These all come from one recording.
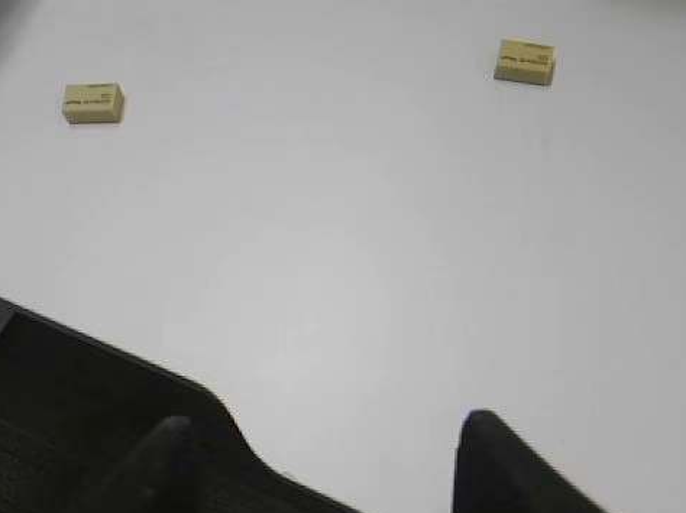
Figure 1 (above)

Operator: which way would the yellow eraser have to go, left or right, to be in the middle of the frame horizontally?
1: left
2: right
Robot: 1
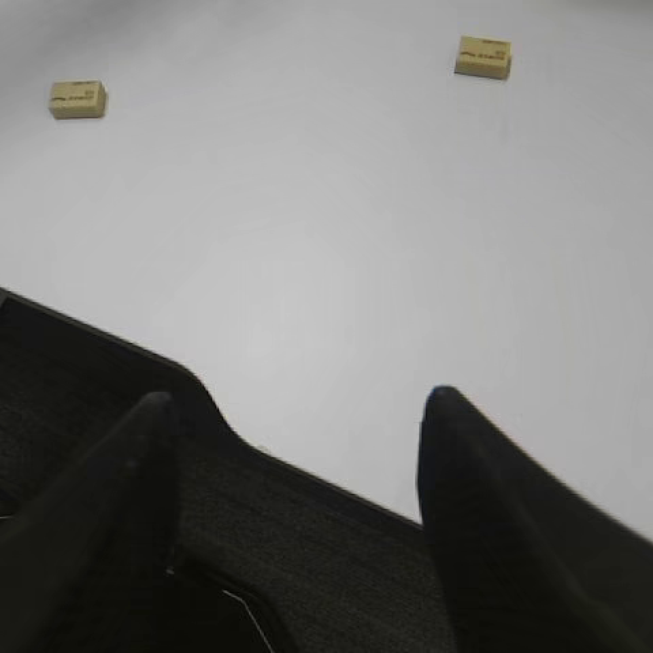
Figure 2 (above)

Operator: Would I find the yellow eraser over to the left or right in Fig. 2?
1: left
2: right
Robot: 2
